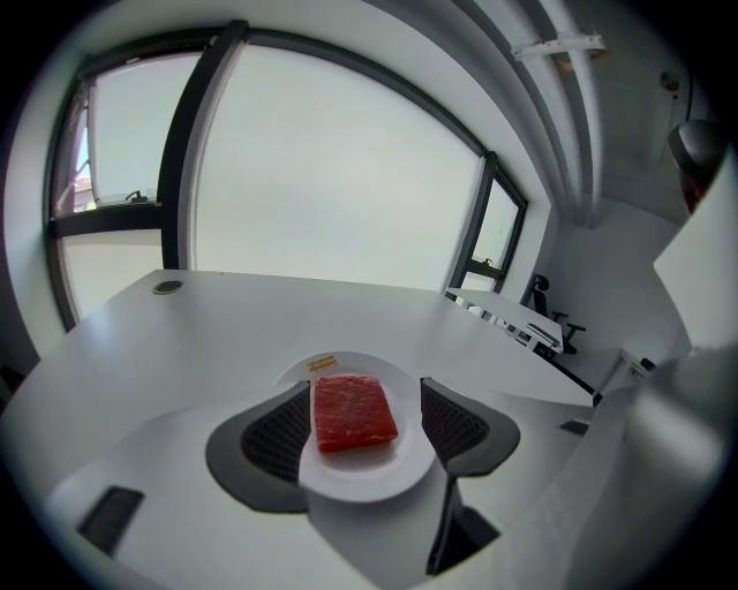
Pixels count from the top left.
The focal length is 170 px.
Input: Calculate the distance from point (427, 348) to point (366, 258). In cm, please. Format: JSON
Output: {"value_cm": 70.0}
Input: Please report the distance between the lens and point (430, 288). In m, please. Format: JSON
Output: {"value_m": 1.258}
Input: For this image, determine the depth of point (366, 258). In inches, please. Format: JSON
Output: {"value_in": 36.0}
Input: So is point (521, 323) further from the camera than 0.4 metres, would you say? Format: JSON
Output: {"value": true}
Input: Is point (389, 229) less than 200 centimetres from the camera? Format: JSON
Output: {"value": true}
